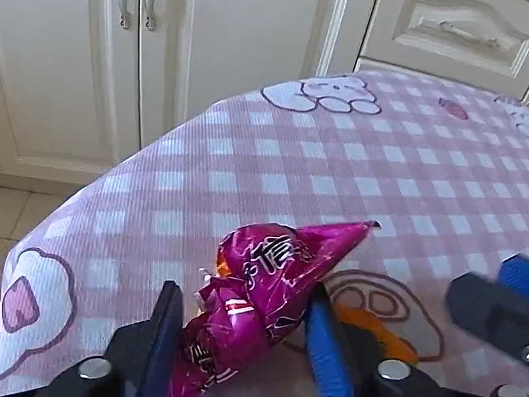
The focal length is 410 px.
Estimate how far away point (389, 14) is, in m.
0.625
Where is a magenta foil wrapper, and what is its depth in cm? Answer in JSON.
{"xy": [269, 266], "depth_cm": 11.3}
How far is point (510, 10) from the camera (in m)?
0.578
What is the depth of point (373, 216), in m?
0.181
